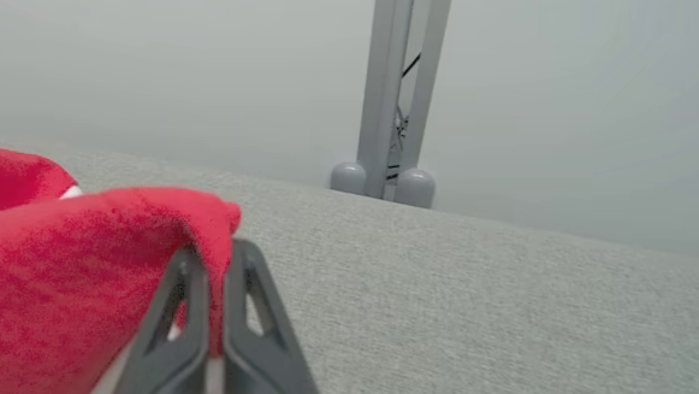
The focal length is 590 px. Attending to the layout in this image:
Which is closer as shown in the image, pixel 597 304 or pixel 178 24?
pixel 597 304

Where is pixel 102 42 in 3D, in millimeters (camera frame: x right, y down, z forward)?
(-281, -179, 646)

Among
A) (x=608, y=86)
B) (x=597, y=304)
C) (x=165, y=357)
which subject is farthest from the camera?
(x=608, y=86)

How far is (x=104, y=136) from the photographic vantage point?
709mm

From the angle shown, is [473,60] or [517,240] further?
[473,60]

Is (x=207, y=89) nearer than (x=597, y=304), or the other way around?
(x=597, y=304)

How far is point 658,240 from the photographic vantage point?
0.675 metres

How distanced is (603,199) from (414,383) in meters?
0.473

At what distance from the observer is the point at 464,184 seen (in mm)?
682

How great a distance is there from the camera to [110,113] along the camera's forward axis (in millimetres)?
693

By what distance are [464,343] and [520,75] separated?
0.394 meters

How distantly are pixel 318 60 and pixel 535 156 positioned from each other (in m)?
0.237

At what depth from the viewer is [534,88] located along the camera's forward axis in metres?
0.616

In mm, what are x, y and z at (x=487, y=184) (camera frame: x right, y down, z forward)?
(140, -12, 678)

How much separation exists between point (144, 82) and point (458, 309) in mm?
500

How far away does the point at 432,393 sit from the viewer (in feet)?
0.814

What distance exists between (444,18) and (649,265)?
0.320 meters

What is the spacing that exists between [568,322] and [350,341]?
106mm

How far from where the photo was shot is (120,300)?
4.15 inches

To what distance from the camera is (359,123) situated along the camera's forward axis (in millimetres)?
656

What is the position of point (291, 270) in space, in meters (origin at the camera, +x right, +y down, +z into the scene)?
(-0.030, 0.037, 0.305)

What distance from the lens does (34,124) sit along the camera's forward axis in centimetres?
71.8

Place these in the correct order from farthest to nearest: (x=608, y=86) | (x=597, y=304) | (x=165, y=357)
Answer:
(x=608, y=86), (x=597, y=304), (x=165, y=357)
